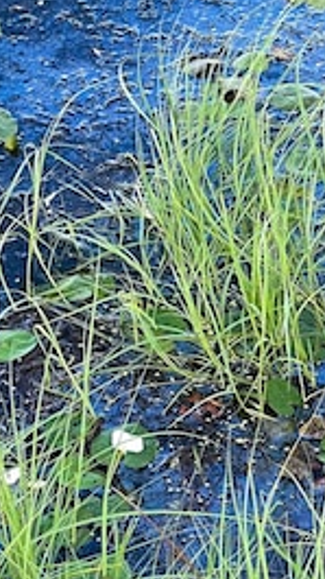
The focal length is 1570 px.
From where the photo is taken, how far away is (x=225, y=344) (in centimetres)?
237

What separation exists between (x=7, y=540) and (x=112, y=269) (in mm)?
670

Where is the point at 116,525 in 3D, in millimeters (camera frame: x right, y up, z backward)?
(-60, -311, -2076)

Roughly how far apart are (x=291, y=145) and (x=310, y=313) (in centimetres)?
47

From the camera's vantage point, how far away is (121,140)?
2860 millimetres

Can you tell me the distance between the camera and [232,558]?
6.75 feet

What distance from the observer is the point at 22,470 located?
2.01 meters

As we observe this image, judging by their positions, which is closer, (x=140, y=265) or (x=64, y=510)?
(x=64, y=510)

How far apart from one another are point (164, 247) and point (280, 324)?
31cm

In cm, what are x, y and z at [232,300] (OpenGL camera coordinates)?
(11, -2, -247)

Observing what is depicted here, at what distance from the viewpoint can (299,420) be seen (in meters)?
2.34

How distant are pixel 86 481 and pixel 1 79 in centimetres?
108

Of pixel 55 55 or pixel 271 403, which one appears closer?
pixel 271 403

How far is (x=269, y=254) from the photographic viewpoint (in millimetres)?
2274

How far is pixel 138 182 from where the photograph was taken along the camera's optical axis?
269cm

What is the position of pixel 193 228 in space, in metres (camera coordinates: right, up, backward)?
(0.05, 0.10, -2.46)

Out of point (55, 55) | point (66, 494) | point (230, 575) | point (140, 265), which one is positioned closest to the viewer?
point (230, 575)

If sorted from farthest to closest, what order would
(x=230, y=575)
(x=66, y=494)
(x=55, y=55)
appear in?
1. (x=55, y=55)
2. (x=66, y=494)
3. (x=230, y=575)

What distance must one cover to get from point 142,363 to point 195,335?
121 mm

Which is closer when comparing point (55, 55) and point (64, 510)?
point (64, 510)

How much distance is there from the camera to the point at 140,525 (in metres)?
2.21

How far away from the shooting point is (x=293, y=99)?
280 cm

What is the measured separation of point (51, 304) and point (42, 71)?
0.71 m
